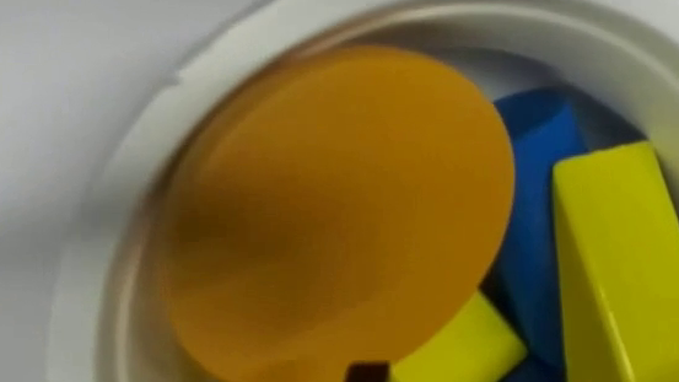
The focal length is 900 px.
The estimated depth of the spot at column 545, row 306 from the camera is 7.8 inches.
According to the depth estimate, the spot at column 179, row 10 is 8.2 inches from the camera.
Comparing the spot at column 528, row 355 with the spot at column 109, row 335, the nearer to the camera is the spot at column 109, row 335.
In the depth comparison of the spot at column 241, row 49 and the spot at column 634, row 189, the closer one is the spot at column 241, row 49.
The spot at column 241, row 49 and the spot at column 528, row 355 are 4.2 inches apart.
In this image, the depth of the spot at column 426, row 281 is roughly 6.9 inches.
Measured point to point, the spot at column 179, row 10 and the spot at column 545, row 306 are 4.1 inches apart.
